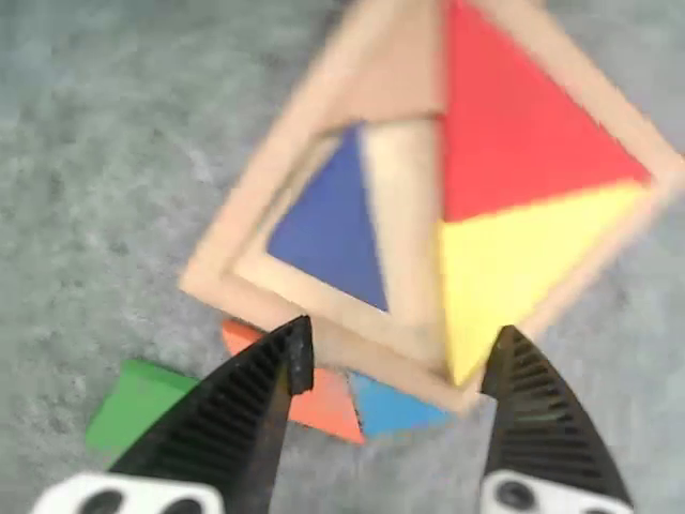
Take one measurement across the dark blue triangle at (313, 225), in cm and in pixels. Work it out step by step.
Real size ~ 3.1 cm
Edges: (272, 231), (370, 218)
Size in the image = sqrt((370 - 272)**2 + (231 - 218)**2) = 99 px
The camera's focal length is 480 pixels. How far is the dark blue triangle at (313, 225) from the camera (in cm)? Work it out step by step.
Distance from the camera = focal length * real size / size in the image = 480 * 3.1 / 99 = 15.0 cm
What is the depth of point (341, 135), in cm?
14.2
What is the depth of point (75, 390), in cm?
16.8
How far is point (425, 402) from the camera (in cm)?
18.9
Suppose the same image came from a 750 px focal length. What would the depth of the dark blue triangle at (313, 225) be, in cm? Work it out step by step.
Distance from the camera = focal length * real size / size in the image = 750 * 3.1 / 99 = 23.5 cm
